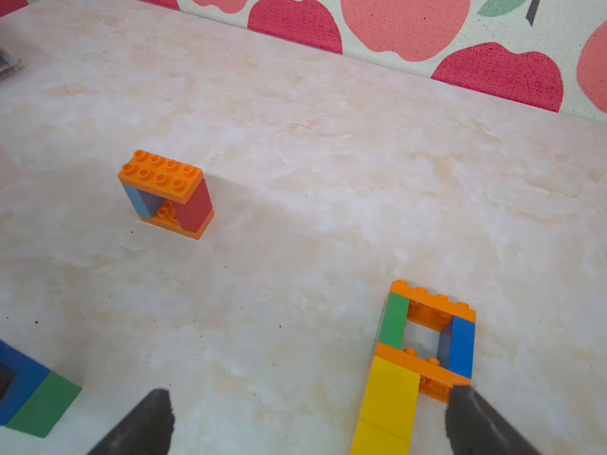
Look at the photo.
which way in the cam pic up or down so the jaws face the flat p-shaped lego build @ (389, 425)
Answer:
down
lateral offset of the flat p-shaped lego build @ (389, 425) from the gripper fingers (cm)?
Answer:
5.0 right
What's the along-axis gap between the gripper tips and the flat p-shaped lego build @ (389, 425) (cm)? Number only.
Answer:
7.1
